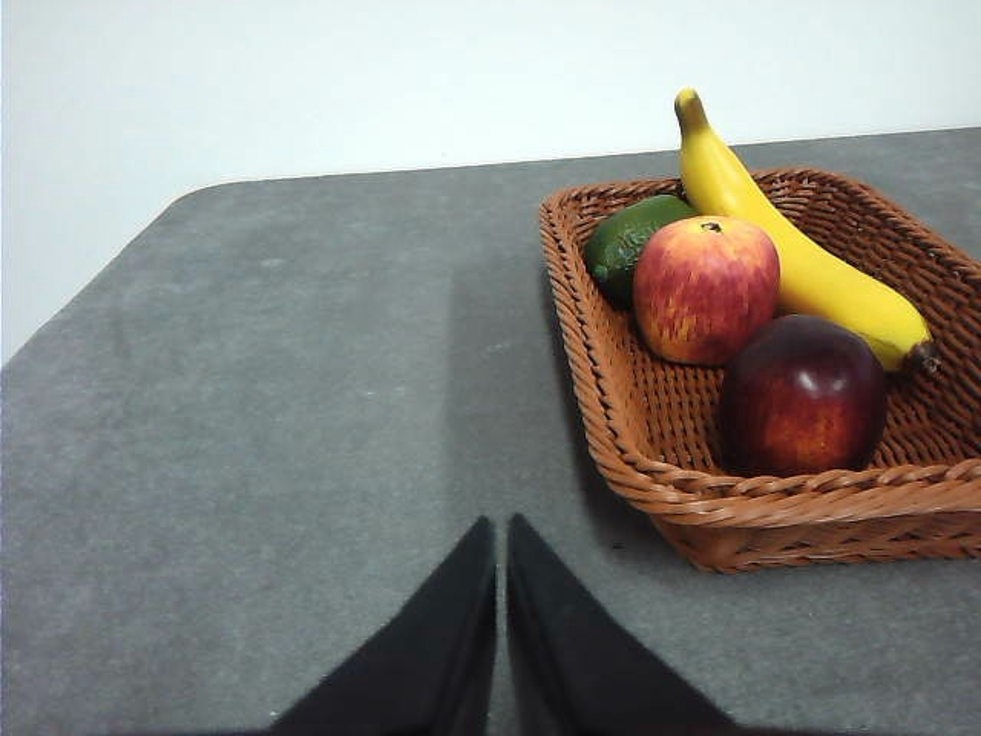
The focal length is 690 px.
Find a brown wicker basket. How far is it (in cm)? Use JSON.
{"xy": [911, 505], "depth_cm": 20.4}
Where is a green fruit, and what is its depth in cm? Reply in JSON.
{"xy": [610, 253], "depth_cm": 38.6}
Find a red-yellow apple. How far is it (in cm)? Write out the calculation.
Pixel: (707, 276)
Opposite edges: (706, 216), (706, 364)
Span in pixels = 364 − 216 = 148 px
Actual span ≈ 7.2 cm
Distance from the camera = focal length × actual span ÷ span in pixels = 690 × 7.2 ÷ 148 = 33.6 cm
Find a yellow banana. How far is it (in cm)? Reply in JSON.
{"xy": [819, 284], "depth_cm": 34.6}
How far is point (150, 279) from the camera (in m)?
0.51
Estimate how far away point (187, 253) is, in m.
0.55
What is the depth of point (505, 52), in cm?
64.0
